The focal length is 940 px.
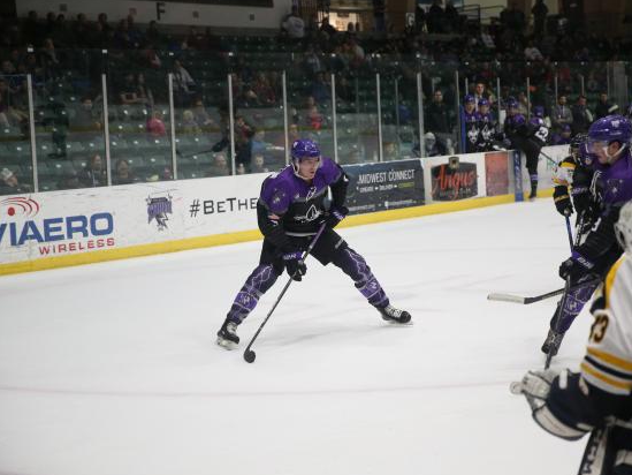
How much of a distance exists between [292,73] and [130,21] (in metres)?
3.42

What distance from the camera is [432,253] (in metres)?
9.27

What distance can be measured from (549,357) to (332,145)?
764 cm

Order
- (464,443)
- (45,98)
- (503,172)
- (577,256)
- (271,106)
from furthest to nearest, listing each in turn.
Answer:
(503,172)
(271,106)
(45,98)
(577,256)
(464,443)

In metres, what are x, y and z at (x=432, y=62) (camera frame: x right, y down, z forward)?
(1.68, -2.52, 13.58)

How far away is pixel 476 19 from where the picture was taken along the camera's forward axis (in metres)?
23.4

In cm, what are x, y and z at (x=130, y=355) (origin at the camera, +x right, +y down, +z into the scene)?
(-110, 70, 559)

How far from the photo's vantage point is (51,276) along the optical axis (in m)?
8.68

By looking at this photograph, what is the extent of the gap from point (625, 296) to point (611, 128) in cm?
297

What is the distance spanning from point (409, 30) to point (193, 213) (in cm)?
1010

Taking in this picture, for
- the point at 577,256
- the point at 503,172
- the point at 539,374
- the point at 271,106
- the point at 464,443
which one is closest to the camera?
the point at 539,374

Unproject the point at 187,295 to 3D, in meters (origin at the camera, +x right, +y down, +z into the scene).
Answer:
(-1.03, 0.47, 7.54)

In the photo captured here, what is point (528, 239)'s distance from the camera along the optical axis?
32.5ft

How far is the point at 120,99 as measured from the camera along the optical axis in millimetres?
10154

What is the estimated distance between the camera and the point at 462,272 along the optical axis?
805cm

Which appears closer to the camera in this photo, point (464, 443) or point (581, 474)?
point (581, 474)

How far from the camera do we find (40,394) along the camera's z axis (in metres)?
4.80

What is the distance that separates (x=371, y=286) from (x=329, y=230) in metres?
0.46

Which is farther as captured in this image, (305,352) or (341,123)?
(341,123)

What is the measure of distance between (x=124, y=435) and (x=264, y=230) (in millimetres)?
1739

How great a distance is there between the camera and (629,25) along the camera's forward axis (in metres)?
24.6

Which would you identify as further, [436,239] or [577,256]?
[436,239]

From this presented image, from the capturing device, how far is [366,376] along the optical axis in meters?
4.92
